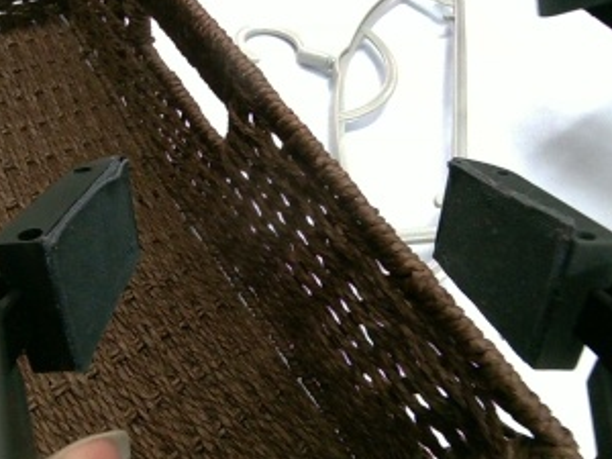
Can you tell how far pixel (78, 74) is from the camera? No need to be exact. about 29 centimeters
Work out how far pixel (596, 21) is from the camera's viewpoint. No need to be exact. about 54 centimeters
What is the Euclidean distance between pixel (119, 378) and pixel (608, 296)? No need to be exact. about 19 centimeters
I'd like the distance from the camera to pixel (608, 296). No need to be exact. about 8 centimeters
the depth at pixel (119, 378)? No need to be exact. about 20 centimeters
How much distance separates the camera from pixel (535, 33)? No need to be exact. about 48 centimeters
